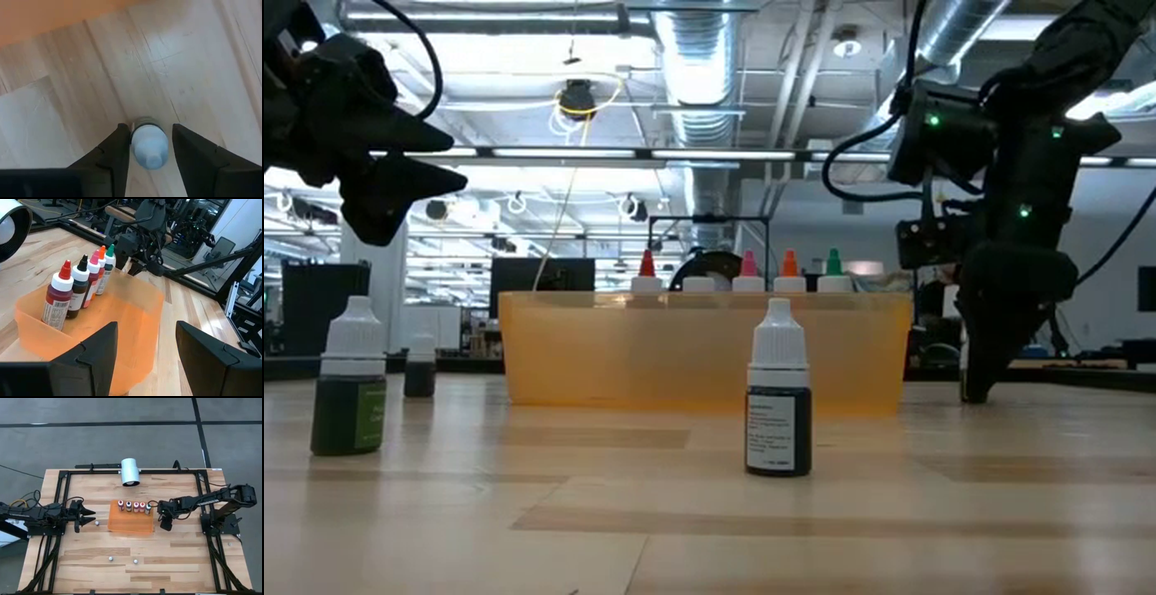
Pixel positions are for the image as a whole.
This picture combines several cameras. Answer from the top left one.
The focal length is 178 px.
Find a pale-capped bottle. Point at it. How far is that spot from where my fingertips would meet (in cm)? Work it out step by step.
Where the fingertips would meet: pixel (151, 130), depth ≈ 10.9 cm
Pale-capped bottle: pixel (148, 145), depth ≈ 8.5 cm
Forward = object depth - fingertip depth = 8.5 - 10.9 = -2.4 cm
Right of the fingertips ≈ -0.4 cm
Down from the fingertips ≈ 0.3 cm
Straight-line distance = sqrt(forward^2 + right^2 + down^2) = sqrt((-2.4)^2 + (-0.4)^2 + 0.3^2) = 2.5 cm
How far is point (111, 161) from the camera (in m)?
0.063
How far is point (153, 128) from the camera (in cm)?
9.3
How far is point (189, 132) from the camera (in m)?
0.091
